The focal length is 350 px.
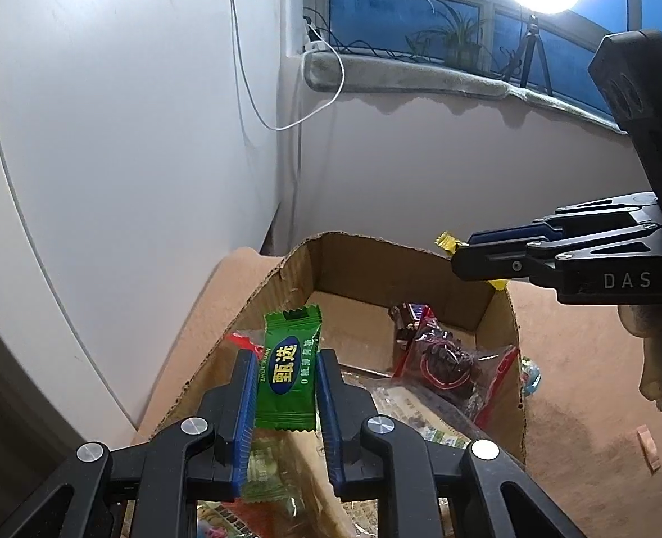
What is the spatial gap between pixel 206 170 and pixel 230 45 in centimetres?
15.5

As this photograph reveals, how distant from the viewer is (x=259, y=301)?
8.73 inches

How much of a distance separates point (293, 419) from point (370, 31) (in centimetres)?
141.2

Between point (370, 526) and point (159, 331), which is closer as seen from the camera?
point (370, 526)

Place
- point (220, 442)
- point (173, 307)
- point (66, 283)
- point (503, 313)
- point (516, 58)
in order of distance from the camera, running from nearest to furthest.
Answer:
point (220, 442) → point (66, 283) → point (503, 313) → point (173, 307) → point (516, 58)

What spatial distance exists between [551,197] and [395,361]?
2.390ft

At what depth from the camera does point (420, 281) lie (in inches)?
11.15

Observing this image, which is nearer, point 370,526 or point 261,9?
point 370,526

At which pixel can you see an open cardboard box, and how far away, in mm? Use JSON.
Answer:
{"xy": [381, 266], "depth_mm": 289}

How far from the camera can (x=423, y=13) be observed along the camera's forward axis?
3.401 ft

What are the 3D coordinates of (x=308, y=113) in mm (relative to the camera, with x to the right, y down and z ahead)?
(-38, -314, 649)

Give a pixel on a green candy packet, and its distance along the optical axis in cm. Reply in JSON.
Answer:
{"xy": [285, 375], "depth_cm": 11.7}

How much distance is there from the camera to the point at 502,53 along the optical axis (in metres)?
1.098

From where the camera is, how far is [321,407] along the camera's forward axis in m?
0.094

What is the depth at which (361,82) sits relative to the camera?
60.4cm

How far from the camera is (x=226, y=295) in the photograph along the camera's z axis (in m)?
0.325

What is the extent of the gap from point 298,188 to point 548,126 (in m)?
0.598

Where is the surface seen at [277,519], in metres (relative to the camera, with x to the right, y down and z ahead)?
(-0.024, 0.136, 0.150)

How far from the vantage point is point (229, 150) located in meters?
0.371

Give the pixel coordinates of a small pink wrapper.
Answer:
(647, 450)
